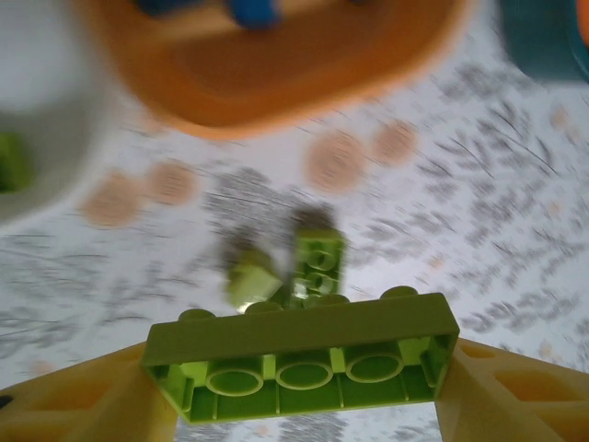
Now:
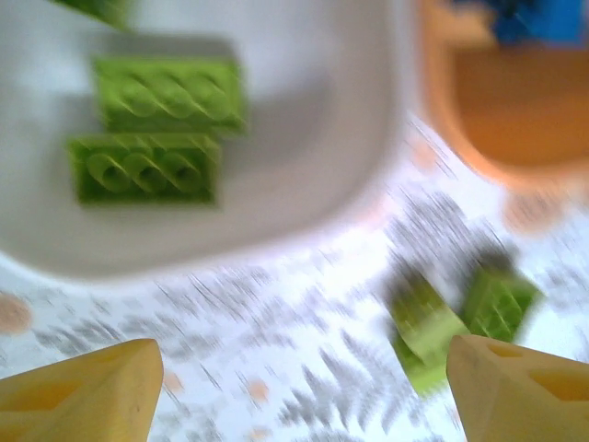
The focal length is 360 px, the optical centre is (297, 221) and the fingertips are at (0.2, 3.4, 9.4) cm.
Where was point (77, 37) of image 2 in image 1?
out of view
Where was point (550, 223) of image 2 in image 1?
[352, 178]
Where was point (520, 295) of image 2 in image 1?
[330, 247]
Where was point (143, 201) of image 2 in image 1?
out of view
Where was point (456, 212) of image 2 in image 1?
[263, 182]
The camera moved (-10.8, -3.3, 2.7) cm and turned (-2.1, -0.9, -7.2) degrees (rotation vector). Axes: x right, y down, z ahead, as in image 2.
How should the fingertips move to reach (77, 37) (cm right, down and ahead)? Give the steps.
In image 1: out of view, so can't triangulate
Depth ≈ 15.6 cm
Right of the camera ≈ -9.7 cm
Down from the camera ≈ -8.1 cm
Offset = (right, down, depth) - fingertips = (-9.7, -8.1, 15.6) - (0.2, 3.4, 9.4) = (-9.9, -11.5, 6.2) cm
Would the fingertips close on that exact spot? no
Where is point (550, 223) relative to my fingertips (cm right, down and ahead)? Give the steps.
In image 1: (352, 178)
Lens distortion: small
With the camera's turn undone = (352, 178) rotated by (2.1, 0.9, 7.2) degrees = (364, 172)
Disparity in x = 364 - 550 = -186 px
Pixels from centre = 364 - 297 = 67 px
Depth = (focal length × move right - pixels from centre × move ahead) / disparity = (360 × (-10.8) - 67 × 2.7) / (-186) = (-3888 - 180.9) / (-186) = -4068.9 / (-186) = 21.9 cm
Right of the camera ≈ 15.6 cm
Down from the camera ≈ 0.1 cm
Offset = (right, down, depth) - fingertips = (15.6, 0.1, 21.9) - (0.2, 3.4, 9.4) = (15.4, -3.3, 12.5) cm
Would the fingertips close on that exact spot? no
